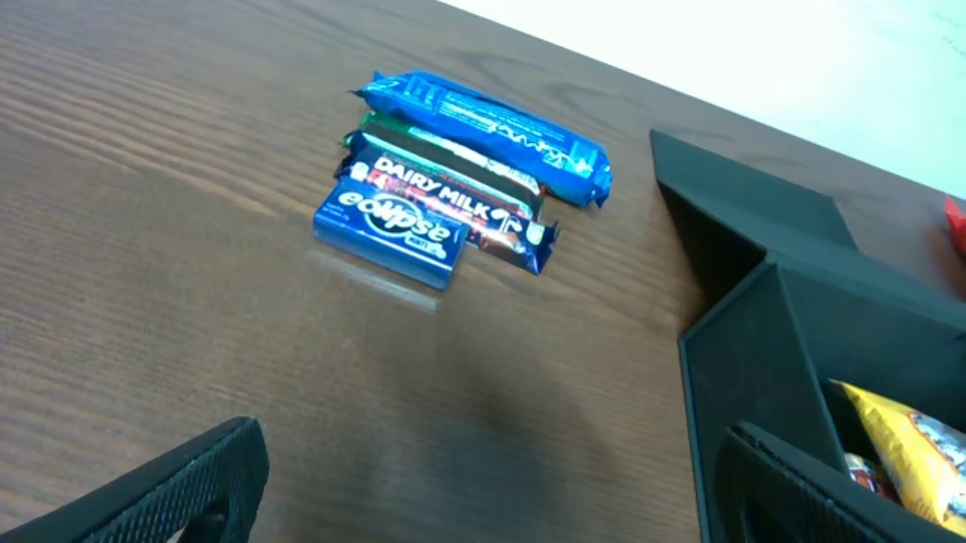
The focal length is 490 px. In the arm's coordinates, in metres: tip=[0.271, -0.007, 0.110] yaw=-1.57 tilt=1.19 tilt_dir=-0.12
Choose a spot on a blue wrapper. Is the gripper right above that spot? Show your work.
Blue wrapper: at (378, 225)
Going straight down, the gripper lands: below the image
Gap right in the image ≈ -0.030 m
Gap up in the image ≈ 0.152 m
Image right, in the arm's axes = (cos(yaw), sin(yaw)) = (cos(-1.57), sin(-1.57)) = (0.001, -1.000)
Image up, in the arm's axes = (-sin(yaw), cos(yaw)) = (1.000, 0.001)
Move = gap right × image right + gap up × image up = -0.030 × (0.001, -1.000) + 0.152 × (1.000, 0.001) = (0.152, 0.030) m
Target = tip + move = (0.271, -0.007) + (0.152, 0.030) = (0.423, 0.023) m
Length of the move = √(0.152² + 0.030²) = 0.155 m
Lined up (within 0.02 m)? 0.155 ≥ 0.02, so no
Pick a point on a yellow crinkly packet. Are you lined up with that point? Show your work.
Yellow crinkly packet: at (921, 447)
Going straight down, the gripper lands: below the image
Gap right in the image ≈ 0.223 m
Gap up in the image ≈ 0.048 m
Image right, in the arm's axes = (cos(yaw), sin(yaw)) = (cos(-1.57), sin(-1.57)) = (0.001, -1.000)
Image up, in the arm's axes = (-sin(yaw), cos(yaw)) = (1.000, 0.001)
Move = gap right × image right + gap up × image up = 0.223 × (0.001, -1.000) + 0.048 × (1.000, 0.001) = (0.048, -0.223) m
Target = tip + move = (0.271, -0.007) + (0.048, -0.223) = (0.319, -0.230) m
Length of the move = √(0.048² + (-0.223)²) = 0.228 m
Lined up (within 0.02 m)? 0.228 ≥ 0.02, so no
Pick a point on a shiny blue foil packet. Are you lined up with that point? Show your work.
Shiny blue foil packet: at (441, 106)
Going straight down, the gripper lands: below the image
Gap right in the image ≈ -0.007 m
Gap up in the image ≈ 0.256 m
Image right, in the arm's axes = (cos(yaw), sin(yaw)) = (cos(-1.57), sin(-1.57)) = (0.001, -1.000)
Image up, in the arm's axes = (-sin(yaw), cos(yaw)) = (1.000, 0.001)
Move = gap right × image right + gap up × image up = -0.007 × (0.001, -1.000) + 0.256 × (1.000, 0.001) = (0.256, 0.007) m
Target = tip + move = (0.271, -0.007) + (0.256, 0.007) = (0.527, 0.000) m
Length of the move = √(0.256² + 0.007²) = 0.256 m
Lined up (within 0.02 m)? 0.256 ≥ 0.02, so no
